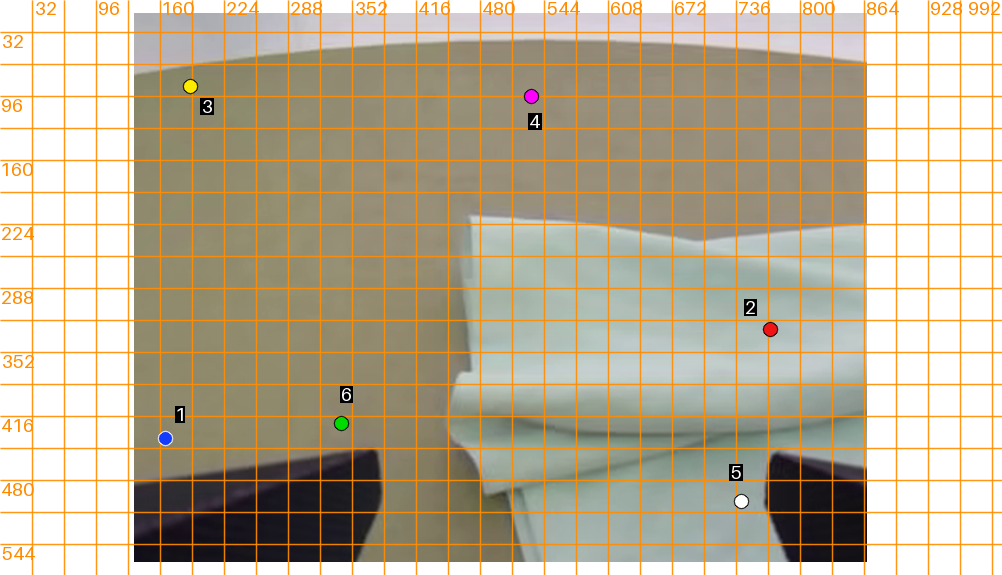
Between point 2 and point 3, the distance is 43.0 cm.
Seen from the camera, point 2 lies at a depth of 33.8 cm.
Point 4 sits 45.0 cm from the camera.
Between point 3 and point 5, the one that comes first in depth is point 5.
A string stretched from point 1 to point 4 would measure 32.1 cm.
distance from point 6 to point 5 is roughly 20.0 cm
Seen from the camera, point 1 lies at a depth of 29.9 cm.
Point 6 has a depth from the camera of 31.2 cm.
